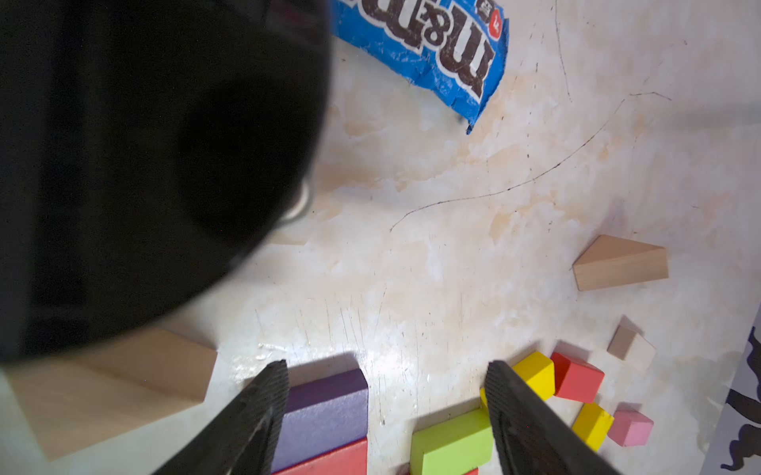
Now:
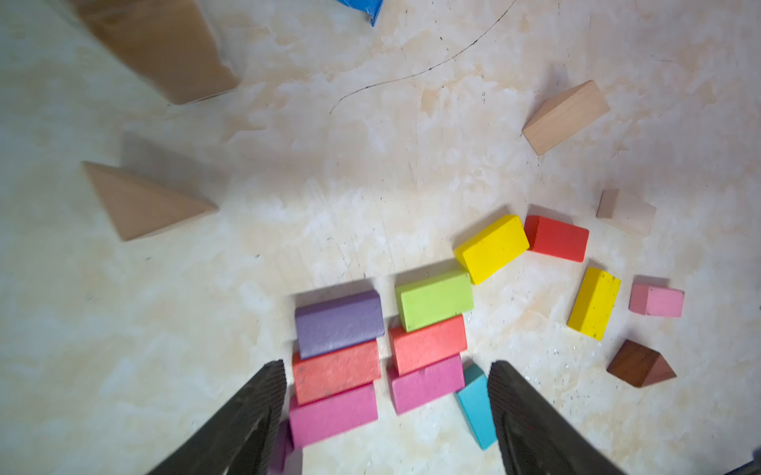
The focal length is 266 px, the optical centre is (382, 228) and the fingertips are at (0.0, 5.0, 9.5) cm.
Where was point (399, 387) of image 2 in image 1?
out of view
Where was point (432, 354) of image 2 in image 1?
out of view
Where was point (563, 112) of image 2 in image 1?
[621, 264]
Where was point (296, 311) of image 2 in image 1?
out of view
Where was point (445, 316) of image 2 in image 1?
[461, 472]
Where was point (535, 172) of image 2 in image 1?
[571, 308]
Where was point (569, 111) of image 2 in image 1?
[627, 266]
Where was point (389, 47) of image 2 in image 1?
[474, 158]
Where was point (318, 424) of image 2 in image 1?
out of view
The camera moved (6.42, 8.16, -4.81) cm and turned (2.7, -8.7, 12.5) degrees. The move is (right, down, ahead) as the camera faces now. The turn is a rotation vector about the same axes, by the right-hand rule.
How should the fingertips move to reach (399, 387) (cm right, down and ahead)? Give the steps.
In image 1: out of view, so can't triangulate
Estimated depth ≈ 20.2 cm
Right of the camera ≈ 1.3 cm
Down from the camera ≈ 11.4 cm
Offset = (right, down, depth) − fingertips = (1.3, 11.4, 20.2) − (0.0, 5.0, 9.5) = (1.3, 6.4, 10.7) cm
Would closing now pinch that exact spot? no
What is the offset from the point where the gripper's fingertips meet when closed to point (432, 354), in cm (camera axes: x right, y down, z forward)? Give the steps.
In image 1: out of view, so can't triangulate
Estimated depth ≈ 20.9 cm
Right of the camera ≈ 3.9 cm
Down from the camera ≈ 9.3 cm
Offset = (right, down, depth) − fingertips = (3.9, 9.3, 20.9) − (0.0, 5.0, 9.5) = (3.9, 4.3, 11.4) cm
Would closing now pinch that exact spot? no
